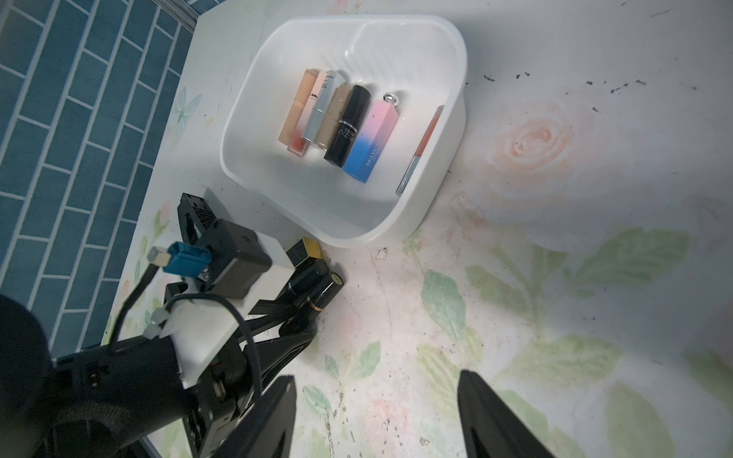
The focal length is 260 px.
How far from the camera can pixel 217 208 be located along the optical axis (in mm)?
385

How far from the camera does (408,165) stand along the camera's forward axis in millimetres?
226

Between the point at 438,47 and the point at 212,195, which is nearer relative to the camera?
the point at 438,47

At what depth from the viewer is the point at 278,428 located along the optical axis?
0.254 ft

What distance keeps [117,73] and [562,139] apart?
0.771m

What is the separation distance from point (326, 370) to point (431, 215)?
16.4cm

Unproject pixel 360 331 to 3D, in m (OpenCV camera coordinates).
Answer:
(-0.008, 0.079, 0.232)

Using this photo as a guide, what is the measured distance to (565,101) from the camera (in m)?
0.187

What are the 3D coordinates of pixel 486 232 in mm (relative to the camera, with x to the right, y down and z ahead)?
(89, -3, 197)

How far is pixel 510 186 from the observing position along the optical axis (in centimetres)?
19.5

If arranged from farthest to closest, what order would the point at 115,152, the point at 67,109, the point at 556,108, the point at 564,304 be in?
the point at 115,152
the point at 67,109
the point at 556,108
the point at 564,304

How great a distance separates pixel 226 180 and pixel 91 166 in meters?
0.358

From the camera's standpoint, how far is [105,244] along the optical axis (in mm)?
539

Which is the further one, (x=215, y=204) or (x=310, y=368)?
(x=215, y=204)

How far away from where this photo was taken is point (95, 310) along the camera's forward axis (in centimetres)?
53.7

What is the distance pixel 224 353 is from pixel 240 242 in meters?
0.076

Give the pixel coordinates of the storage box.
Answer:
(357, 232)

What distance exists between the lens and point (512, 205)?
0.191m
